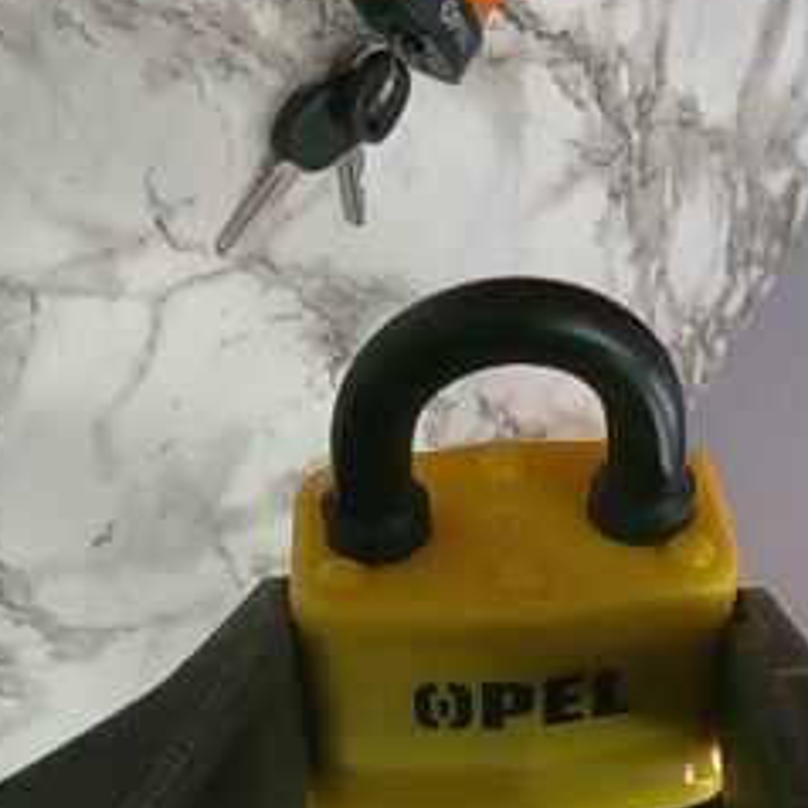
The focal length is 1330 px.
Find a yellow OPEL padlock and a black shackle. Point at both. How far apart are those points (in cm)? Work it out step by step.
Yellow OPEL padlock: at (510, 606), depth ≈ 12.7 cm
Black shackle: at (456, 334), depth ≈ 12.1 cm
Offset across the image ≈ 2.6 cm
Depth offset = 12.7 − 12.1 = 0.6 cm
Straight-line distance = √(offset across the image² + depth offset²) = √(2.6² + 0.6²) = 2.7 cm
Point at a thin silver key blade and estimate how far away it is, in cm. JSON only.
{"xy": [276, 174], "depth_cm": 35.5}
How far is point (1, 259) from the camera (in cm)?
29.7
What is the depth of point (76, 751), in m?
0.097
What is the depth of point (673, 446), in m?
0.129
